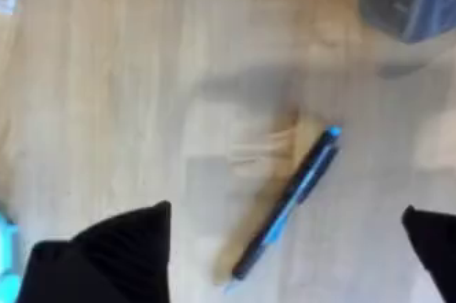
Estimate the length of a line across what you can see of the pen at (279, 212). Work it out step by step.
Real span: about 14.6 cm
Opposite edges: (225, 288), (340, 129)
Apparent span = sqrt((340 - 225)^2 + (288 - 129)^2) = 196 px
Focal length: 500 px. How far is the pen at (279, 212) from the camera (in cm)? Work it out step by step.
Distance from the camera = focal length * real span / apparent span = 500 * 14.6 / 196 = 37.2 cm
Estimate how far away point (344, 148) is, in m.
0.35
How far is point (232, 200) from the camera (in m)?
0.38
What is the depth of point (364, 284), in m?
0.36
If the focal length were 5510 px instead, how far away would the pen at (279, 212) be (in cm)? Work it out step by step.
Distance from the camera = focal length * real span / apparent span = 5510 * 14.6 / 196 = 410.4 cm
